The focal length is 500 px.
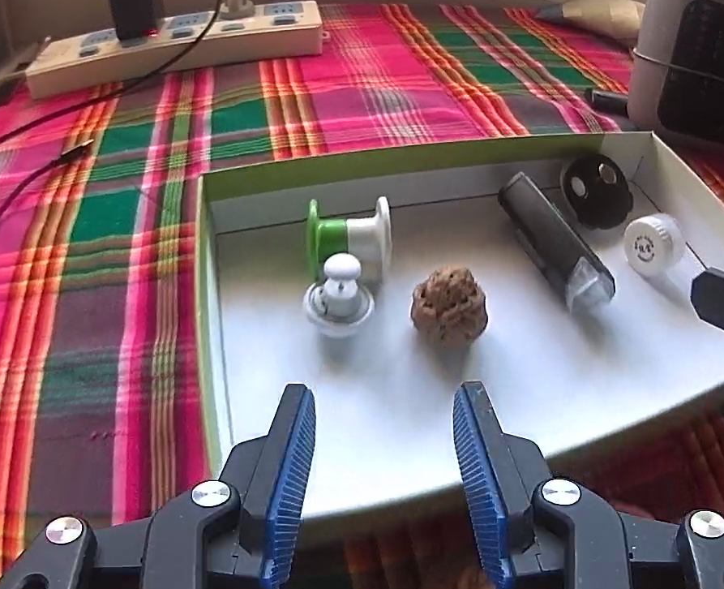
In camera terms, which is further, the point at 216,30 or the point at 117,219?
the point at 216,30

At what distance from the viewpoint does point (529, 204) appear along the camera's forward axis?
0.203 meters

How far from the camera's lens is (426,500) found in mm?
119

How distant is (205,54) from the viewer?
0.341 m

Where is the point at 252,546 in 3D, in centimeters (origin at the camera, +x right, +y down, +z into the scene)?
(-1.8, 4.1, 7.3)

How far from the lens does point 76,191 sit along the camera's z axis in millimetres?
245

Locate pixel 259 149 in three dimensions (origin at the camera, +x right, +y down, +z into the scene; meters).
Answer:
(-0.058, -0.080, 0.267)

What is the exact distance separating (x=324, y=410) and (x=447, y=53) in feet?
1.064

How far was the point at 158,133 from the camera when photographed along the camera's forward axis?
28.4 cm

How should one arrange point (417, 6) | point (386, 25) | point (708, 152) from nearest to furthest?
point (708, 152) → point (386, 25) → point (417, 6)

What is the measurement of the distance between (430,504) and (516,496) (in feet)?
0.167

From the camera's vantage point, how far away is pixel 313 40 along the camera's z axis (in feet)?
1.151

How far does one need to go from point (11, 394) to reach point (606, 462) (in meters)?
0.228

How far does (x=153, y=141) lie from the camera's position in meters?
0.277

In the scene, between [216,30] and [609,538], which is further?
[216,30]

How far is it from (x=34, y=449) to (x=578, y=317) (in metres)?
0.222

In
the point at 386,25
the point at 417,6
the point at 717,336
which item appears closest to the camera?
the point at 717,336

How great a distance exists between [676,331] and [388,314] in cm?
12.9

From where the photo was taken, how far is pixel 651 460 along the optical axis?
6.07 inches

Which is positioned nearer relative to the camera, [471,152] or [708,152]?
[471,152]

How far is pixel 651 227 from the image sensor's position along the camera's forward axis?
7.74 inches

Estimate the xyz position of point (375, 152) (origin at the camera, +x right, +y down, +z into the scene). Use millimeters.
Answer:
(6, -61, 209)

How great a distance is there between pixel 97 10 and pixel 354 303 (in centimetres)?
49.4
